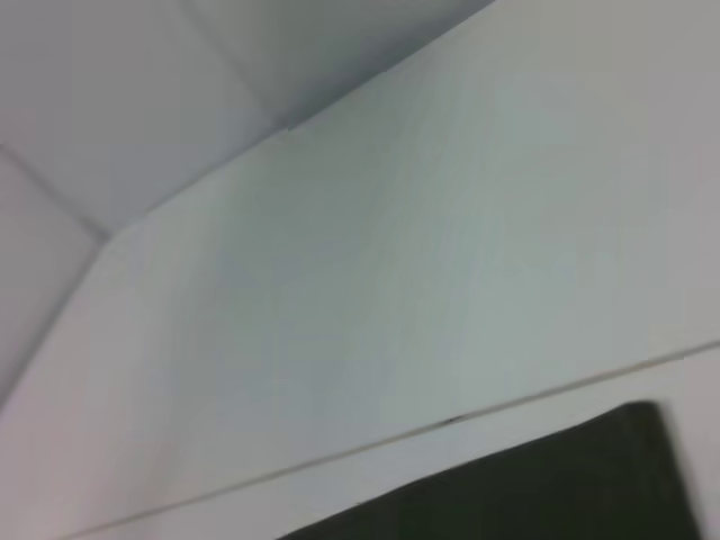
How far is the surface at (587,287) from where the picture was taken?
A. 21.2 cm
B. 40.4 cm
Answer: B. 40.4 cm
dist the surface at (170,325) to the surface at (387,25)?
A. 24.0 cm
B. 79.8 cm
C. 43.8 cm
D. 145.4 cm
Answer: C. 43.8 cm
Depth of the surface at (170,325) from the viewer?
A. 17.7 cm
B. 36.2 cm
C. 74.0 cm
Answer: C. 74.0 cm
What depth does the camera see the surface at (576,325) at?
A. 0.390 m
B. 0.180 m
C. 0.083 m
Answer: A. 0.390 m
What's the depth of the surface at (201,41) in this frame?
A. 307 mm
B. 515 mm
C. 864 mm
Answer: C. 864 mm
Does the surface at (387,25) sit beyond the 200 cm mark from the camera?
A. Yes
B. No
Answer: B. No
